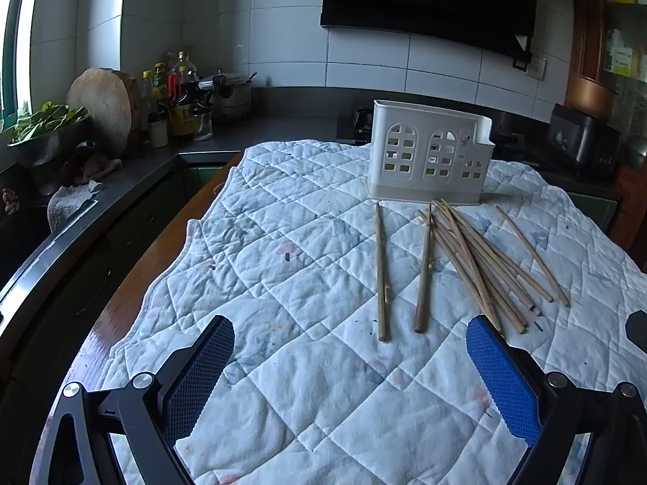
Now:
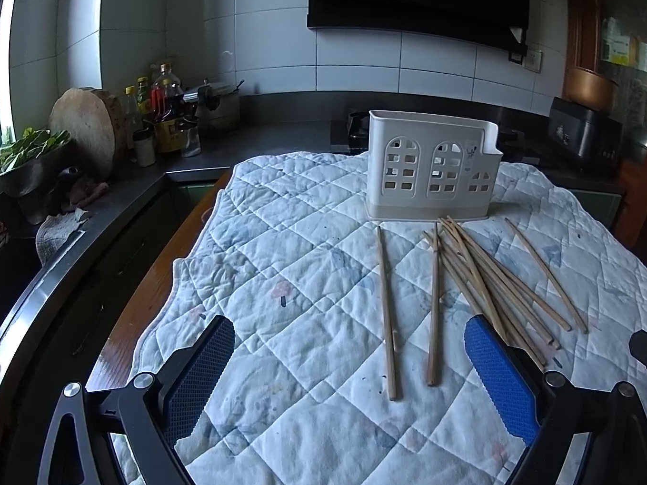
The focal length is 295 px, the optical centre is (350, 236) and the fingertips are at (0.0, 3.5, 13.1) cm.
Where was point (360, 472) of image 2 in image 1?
[348, 403]
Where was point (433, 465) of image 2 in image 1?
[417, 402]
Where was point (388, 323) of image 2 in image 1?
[381, 280]
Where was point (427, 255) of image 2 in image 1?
[420, 229]
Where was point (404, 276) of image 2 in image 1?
[398, 244]
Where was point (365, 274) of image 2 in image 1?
[363, 240]
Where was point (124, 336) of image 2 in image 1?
[135, 285]
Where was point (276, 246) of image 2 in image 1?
[283, 215]
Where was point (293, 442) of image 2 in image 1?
[288, 371]
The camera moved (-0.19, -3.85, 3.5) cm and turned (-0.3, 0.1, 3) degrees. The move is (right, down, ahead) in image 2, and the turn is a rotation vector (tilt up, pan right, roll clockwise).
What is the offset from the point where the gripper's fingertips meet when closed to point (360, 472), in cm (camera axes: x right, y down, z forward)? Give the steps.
In image 1: (348, 403)
Lens distortion: too large to triangulate
Depth ≈ 14.4 cm
Right of the camera ≈ 0.6 cm
Down from the camera ≈ 15.3 cm
Offset = (right, down, depth) − fingertips = (0.6, 15.3, 14.4) − (0.0, 3.5, 13.1) = (0.6, 11.8, 1.3) cm
Between the fingers? no
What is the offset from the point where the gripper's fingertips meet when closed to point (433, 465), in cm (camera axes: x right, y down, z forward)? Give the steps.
In image 1: (417, 402)
Lens distortion: too large to triangulate
Depth ≈ 14.6 cm
Right of the camera ≈ 5.5 cm
Down from the camera ≈ 15.3 cm
Offset = (right, down, depth) − fingertips = (5.5, 15.3, 14.6) − (0.0, 3.5, 13.1) = (5.5, 11.8, 1.5) cm
Between the fingers? no
